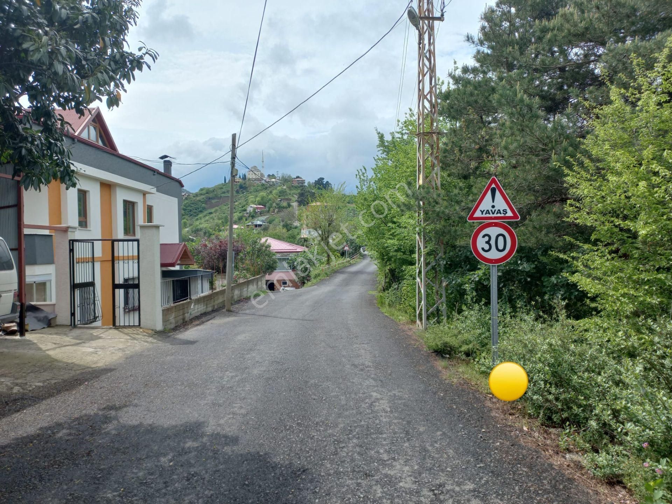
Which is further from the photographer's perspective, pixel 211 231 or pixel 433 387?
pixel 211 231

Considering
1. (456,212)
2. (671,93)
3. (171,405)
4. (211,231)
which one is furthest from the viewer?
(211,231)

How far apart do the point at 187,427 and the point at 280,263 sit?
141 feet

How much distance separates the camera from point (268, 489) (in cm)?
354

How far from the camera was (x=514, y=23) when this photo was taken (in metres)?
11.0

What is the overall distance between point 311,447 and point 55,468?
221cm

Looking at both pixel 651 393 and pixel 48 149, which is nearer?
pixel 651 393

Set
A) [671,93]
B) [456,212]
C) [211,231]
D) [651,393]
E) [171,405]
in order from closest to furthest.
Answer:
[651,393] → [171,405] → [671,93] → [456,212] → [211,231]

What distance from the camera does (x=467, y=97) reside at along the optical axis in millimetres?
11148

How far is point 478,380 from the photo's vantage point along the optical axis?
260 inches

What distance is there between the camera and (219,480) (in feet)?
12.1

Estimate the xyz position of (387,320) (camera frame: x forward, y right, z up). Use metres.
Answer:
(14.30, 1.62, -2.15)

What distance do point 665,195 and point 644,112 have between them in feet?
4.55

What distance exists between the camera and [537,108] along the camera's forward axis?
8797 millimetres

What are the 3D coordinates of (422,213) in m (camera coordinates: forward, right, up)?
(10.73, 2.07, 0.91)

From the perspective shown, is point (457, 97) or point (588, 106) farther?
point (457, 97)

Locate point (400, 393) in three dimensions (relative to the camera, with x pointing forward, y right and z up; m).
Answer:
(6.07, 0.86, -1.90)

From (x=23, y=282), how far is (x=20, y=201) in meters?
1.73

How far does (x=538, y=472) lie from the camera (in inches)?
150

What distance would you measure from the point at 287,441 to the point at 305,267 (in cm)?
3789

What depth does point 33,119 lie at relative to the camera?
20.3ft

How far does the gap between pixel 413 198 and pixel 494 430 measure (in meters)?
6.68

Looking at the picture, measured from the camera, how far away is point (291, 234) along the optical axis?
68625 millimetres
